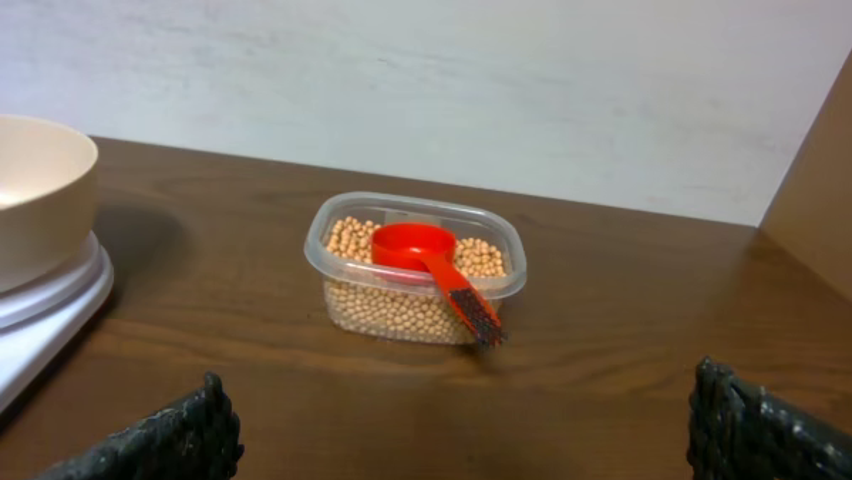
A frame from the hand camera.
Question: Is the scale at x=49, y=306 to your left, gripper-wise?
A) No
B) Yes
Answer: B

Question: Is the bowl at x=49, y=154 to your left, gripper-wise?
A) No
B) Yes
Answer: B

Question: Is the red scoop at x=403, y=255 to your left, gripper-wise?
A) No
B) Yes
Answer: B

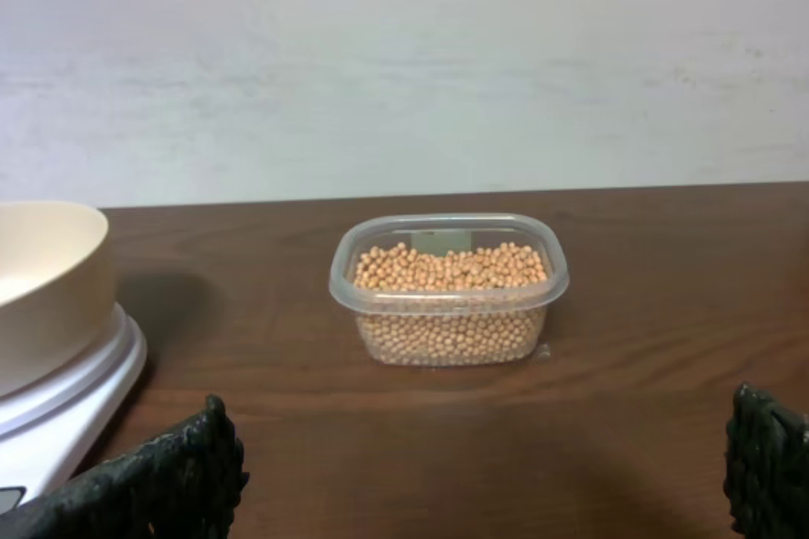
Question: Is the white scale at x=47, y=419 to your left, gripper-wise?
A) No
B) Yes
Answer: B

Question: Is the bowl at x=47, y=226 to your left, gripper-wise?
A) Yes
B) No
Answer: A

